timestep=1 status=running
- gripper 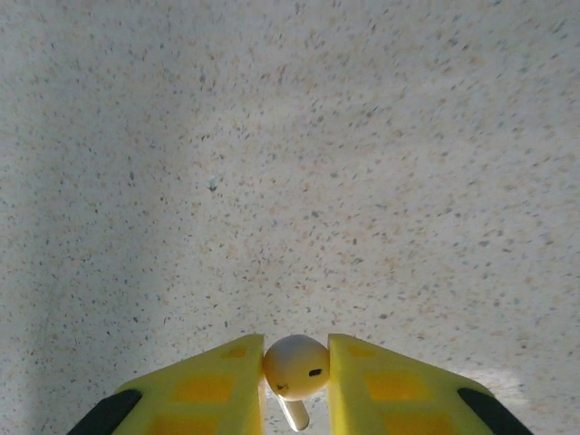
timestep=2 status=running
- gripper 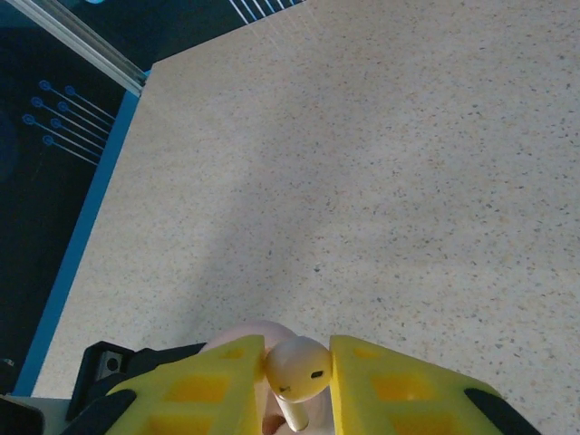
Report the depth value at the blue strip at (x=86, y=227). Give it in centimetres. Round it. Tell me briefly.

Approximately 66 cm.

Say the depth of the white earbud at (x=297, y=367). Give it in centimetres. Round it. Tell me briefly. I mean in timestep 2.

Roughly 8 cm from the viewpoint.

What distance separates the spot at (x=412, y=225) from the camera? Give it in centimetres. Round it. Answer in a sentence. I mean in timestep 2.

I'd say 33 cm.

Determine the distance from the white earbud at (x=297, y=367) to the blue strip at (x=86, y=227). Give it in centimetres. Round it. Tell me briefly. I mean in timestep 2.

Straight line: 70 cm.

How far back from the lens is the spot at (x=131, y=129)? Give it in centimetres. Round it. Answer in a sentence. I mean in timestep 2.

The spot at (x=131, y=129) sits about 68 cm away.

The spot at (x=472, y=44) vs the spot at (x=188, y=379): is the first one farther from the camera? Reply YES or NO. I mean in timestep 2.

YES

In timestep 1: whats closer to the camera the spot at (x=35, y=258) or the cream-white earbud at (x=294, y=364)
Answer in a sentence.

The cream-white earbud at (x=294, y=364) sits closer.

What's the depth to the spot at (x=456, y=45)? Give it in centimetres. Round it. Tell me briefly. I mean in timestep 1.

20 cm from the camera.

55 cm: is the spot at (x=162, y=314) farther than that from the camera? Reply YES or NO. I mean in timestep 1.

NO

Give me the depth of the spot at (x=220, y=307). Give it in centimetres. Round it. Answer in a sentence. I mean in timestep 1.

It's roughly 24 cm from the lens.

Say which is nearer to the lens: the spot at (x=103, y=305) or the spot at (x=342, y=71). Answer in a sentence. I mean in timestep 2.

The spot at (x=342, y=71) is closer to the camera.

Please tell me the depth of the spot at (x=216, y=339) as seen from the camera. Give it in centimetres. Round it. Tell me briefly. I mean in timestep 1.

24 cm.

